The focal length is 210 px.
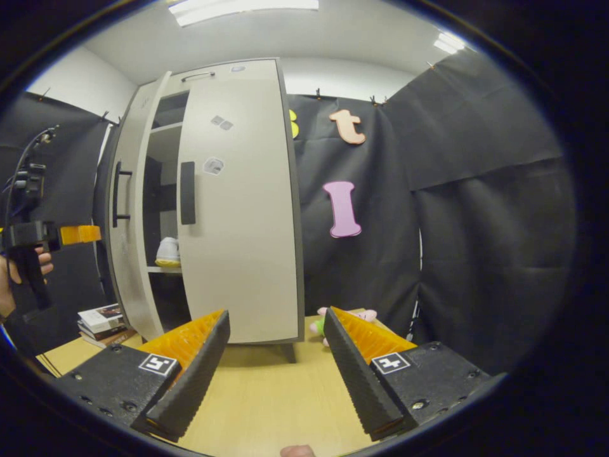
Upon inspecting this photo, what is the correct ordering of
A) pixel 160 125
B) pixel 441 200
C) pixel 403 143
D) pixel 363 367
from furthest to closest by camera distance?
1. pixel 403 143
2. pixel 441 200
3. pixel 160 125
4. pixel 363 367

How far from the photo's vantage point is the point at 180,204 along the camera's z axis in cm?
35.7

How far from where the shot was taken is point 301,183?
98.4 centimetres

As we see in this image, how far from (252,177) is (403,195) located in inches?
36.33

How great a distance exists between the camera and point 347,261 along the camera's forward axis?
1.003 meters

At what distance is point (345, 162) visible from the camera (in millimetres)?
1021

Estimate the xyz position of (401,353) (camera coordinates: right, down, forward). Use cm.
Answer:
(5.1, 6.7, 7.3)

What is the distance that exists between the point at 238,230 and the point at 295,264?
0.492 ft

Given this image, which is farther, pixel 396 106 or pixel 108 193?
pixel 396 106

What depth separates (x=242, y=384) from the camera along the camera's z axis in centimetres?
33.5

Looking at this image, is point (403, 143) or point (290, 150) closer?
point (290, 150)

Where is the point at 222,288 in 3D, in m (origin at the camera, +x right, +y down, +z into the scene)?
(-0.175, 0.149, 0.397)

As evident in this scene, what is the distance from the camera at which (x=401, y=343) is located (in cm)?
8.7

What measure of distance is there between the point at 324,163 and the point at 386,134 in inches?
19.75

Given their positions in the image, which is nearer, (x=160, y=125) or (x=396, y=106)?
(x=160, y=125)

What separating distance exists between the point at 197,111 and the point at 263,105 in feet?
0.563

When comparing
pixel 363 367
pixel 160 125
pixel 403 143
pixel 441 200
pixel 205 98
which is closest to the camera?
pixel 363 367

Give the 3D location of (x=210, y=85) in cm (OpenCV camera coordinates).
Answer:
(-24.2, -47.1, 39.3)

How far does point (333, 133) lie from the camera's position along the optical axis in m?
1.027

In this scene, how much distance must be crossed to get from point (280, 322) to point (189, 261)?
25.8cm

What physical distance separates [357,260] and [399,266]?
272 millimetres

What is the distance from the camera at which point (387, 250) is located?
1031 mm

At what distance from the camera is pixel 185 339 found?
3.35 inches
